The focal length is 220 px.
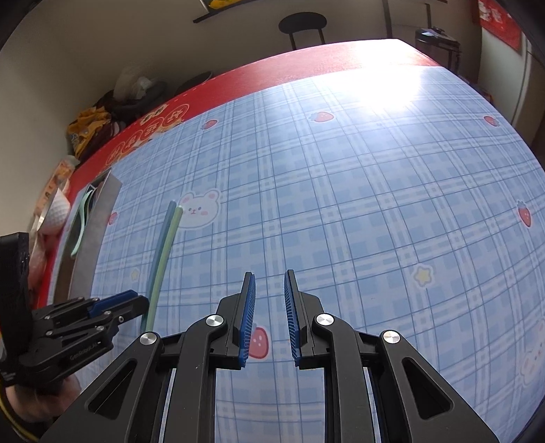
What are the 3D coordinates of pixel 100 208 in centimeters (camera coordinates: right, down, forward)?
(-28.1, -2.3, 27.1)

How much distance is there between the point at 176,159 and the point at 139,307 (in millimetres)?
218

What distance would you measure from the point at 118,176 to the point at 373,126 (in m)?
0.457

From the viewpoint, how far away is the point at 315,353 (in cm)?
6.5

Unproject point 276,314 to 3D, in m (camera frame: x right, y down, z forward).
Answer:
(0.003, 0.068, 0.148)

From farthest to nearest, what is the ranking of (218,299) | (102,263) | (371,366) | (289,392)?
(102,263), (218,299), (289,392), (371,366)

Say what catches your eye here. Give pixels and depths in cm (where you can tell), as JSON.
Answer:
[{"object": "blue plaid tablecloth", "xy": [376, 191], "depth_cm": 17.1}, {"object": "black stool", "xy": [302, 22]}]

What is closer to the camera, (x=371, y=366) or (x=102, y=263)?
(x=371, y=366)

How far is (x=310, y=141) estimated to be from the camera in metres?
0.223

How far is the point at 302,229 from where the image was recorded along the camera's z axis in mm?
176

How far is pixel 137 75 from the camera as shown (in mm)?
756

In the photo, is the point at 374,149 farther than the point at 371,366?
Yes

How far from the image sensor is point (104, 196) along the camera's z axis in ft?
0.918

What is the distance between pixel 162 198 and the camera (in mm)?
257

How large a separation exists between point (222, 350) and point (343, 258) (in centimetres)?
11.5

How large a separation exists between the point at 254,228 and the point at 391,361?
0.508 ft

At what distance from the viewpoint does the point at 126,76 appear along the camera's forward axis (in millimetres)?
713

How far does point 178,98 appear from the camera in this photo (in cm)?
46.0
